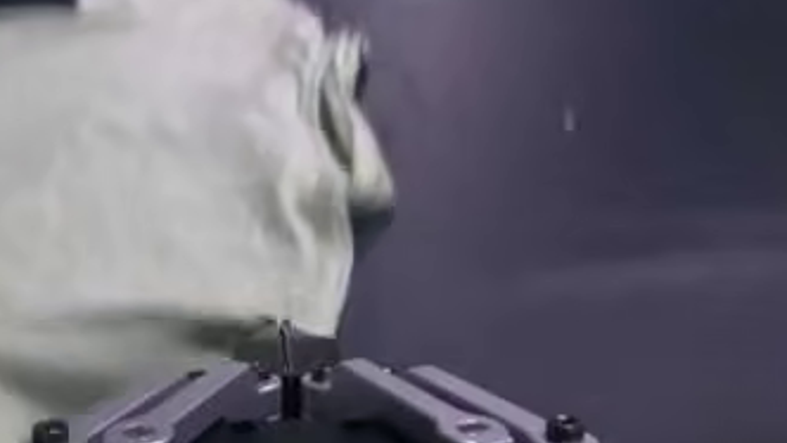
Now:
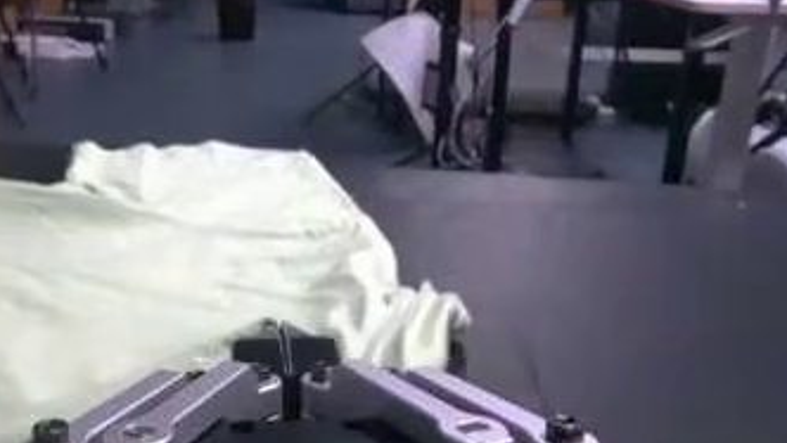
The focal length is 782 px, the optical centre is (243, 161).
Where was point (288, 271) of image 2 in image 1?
[249, 44]
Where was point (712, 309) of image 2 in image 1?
[515, 32]
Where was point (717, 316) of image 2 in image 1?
[517, 36]
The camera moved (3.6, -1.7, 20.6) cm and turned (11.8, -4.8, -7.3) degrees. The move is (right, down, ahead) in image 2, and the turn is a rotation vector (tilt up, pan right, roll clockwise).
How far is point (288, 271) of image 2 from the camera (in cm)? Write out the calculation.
In image 1: (249, 44)
Lens distortion: small
With the camera's turn undone = (249, 44) rotated by (-11.8, 4.8, 7.3) degrees = (319, 211)
Parallax in y = 211 - 271 = -60 px
Pixels from centre = 211 - 161 = 50 px
Depth = (focal length * move down - pixels from centre * move ahead) / parallax = (782 * (-1.7) - 50 * 20.6) / (-60) = (-1329.4 - 1030) / (-60) = -2359.4 / (-60) = 39.3 cm
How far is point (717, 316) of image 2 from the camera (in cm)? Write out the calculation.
In image 1: (517, 36)
Lens distortion: small
With the camera's turn undone = (517, 36) rotated by (-11.8, 4.8, 7.3) degrees = (595, 237)
Parallax in x = 595 - 717 = -122 px
Pixels from centre = 595 - 243 = 352 px
Depth = (focal length * move right - pixels from centre * move ahead) / parallax = (782 * 3.6 - 352 * 20.6) / (-122) = (2815.2 - 7251.2) / (-122) = -4436 / (-122) = 36.4 cm
